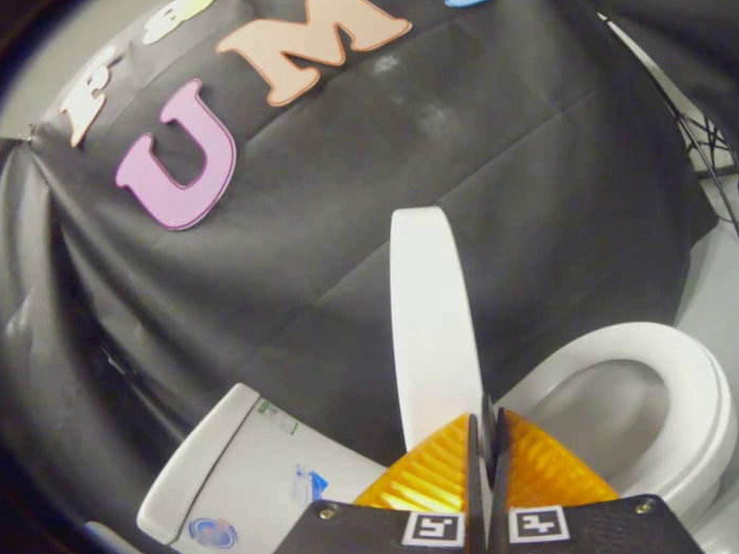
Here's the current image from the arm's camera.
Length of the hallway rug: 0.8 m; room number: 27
Can you estimate how far the open bowl @ <609, 409> is from the white toilet seat @ <702, 398>? (in meters)
Approx. 0.170m
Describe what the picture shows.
A gripper with orange fingers is in front of a white toilet, with a black sheet behind it that has large colourful letters along the top.
How far is the white tank @ <240, 483> from where the picture was taken? (in meters)
Approx. 0.279m
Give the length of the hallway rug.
The hallway rug is 0.8 m long.
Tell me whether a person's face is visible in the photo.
No, no face is visible.
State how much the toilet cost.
Can't tell from the photo.
